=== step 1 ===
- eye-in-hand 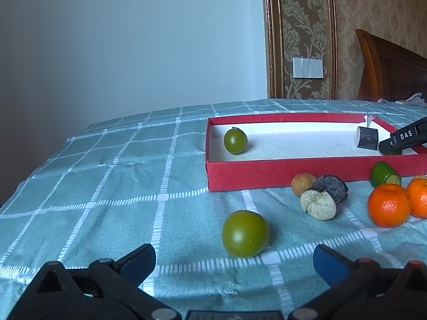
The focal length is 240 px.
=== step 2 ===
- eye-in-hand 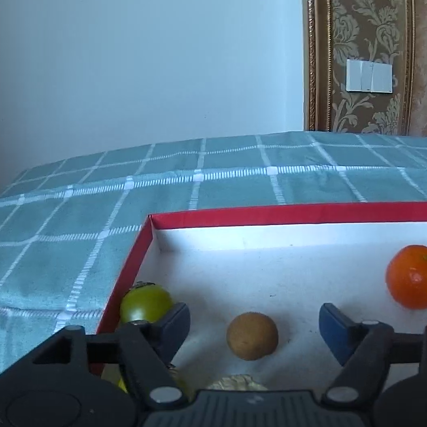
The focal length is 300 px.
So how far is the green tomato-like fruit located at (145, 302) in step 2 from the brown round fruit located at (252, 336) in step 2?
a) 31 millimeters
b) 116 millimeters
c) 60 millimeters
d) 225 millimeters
c) 60 millimeters
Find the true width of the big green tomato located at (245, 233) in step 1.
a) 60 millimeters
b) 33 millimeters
b) 33 millimeters
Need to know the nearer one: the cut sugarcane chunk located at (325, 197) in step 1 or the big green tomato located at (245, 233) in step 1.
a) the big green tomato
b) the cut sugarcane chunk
a) the big green tomato
